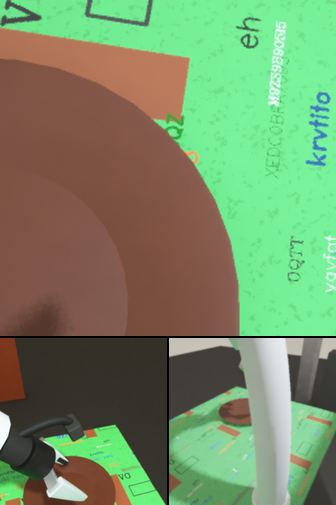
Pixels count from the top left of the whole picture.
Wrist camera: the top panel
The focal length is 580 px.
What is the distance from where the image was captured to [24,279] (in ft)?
0.91

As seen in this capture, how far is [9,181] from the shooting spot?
289 mm

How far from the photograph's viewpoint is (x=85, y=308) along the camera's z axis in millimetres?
273

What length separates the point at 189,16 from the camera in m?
0.32

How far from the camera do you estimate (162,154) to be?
281 millimetres

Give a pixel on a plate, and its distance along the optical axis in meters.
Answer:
[56, 248], 0.281 meters

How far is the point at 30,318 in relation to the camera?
0.27m

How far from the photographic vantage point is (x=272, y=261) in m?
0.28
